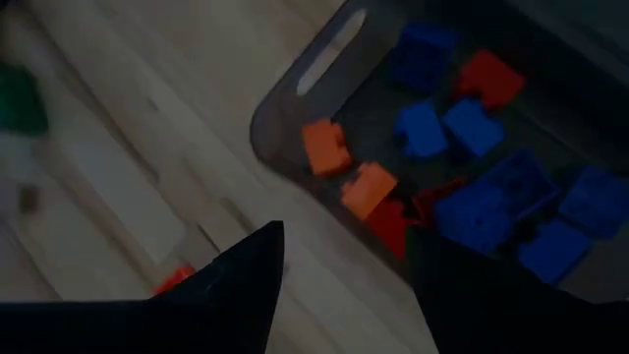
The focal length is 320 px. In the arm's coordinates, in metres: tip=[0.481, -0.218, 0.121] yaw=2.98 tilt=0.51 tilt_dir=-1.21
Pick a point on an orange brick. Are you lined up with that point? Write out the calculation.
Orange brick: at (321, 133)
Where the gripper would land: (373, 220)
Gap right in the image ~ -0.031 m
Gap up in the image ~ 0.055 m
Image right, in the arm's axes = (cos(yaw), sin(yaw)) = (cos(2.98), sin(2.98)) = (-0.987, 0.161)
Image up, in the arm's axes = (-sin(yaw), cos(yaw)) = (-0.161, -0.987)
Move = gap right * image right + gap up * image up = -0.031 * (-0.987, 0.161) + 0.055 * (-0.161, -0.987) = (0.022, -0.059) m
New position = tip + move = (0.481, -0.218) + (0.022, -0.059) = (0.503, -0.277) m
Length of the move = sqrt(0.022**2 + (-0.059)**2) = 0.063 m
Lined up (within 0.02 m)? 0.063 >= 0.02, so no
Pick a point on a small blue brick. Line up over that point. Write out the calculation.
Small blue brick: at (418, 126)
Where the gripper would land: (373, 220)
Gap right in the image ~ 0.027 m
Gap up in the image ~ 0.056 m
Image right, in the arm's axes = (cos(yaw), sin(yaw)) = (cos(2.98), sin(2.98)) = (-0.987, 0.161)
Image up, in the arm's axes = (-sin(yaw), cos(yaw)) = (-0.161, -0.987)
Move = gap right * image right + gap up * image up = 0.027 * (-0.987, 0.161) + 0.056 * (-0.161, -0.987) = (-0.036, -0.051) m
New position = tip + move = (0.481, -0.218) + (-0.036, -0.051) = (0.445, -0.269) m
Length of the move = sqrt((-0.036)**2 + (-0.051)**2) = 0.062 m
Lined up before moving (within 0.02 m)? 0.062 >= 0.02, so no
